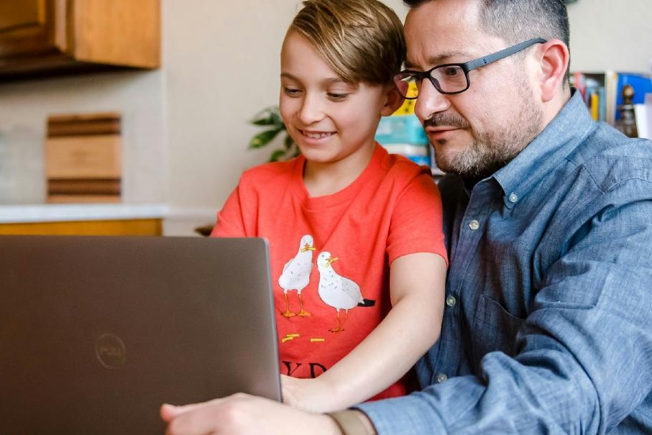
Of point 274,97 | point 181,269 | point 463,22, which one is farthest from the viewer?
point 274,97

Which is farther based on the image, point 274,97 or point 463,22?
point 274,97

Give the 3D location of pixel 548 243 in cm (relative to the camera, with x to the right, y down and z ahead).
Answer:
(27, 3, 105)

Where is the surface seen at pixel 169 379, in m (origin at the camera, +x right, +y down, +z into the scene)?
(-0.14, 0.15, 0.79)

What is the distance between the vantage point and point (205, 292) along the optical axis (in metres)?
0.75

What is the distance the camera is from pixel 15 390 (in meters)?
0.89

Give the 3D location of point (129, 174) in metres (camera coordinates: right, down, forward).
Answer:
(-0.68, -0.15, 2.97)

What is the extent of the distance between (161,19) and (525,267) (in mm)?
2101

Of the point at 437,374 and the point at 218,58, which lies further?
the point at 218,58

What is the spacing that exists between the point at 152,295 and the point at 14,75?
8.72 ft

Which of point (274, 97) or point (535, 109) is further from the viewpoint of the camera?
point (274, 97)

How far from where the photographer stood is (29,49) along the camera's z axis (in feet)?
9.00

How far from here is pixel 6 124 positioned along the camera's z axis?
3323mm

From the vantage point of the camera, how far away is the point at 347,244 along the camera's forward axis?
122 cm

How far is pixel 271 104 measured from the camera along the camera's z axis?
2587 mm

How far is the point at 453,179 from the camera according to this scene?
139cm

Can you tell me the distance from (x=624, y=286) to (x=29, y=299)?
596 mm

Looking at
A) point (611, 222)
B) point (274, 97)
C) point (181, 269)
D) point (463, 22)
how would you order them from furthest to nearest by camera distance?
1. point (274, 97)
2. point (463, 22)
3. point (611, 222)
4. point (181, 269)

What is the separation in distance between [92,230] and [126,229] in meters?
0.13

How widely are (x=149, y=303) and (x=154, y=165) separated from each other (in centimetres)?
218

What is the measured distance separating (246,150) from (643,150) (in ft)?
5.60

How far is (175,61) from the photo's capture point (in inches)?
112

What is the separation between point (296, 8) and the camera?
250 centimetres
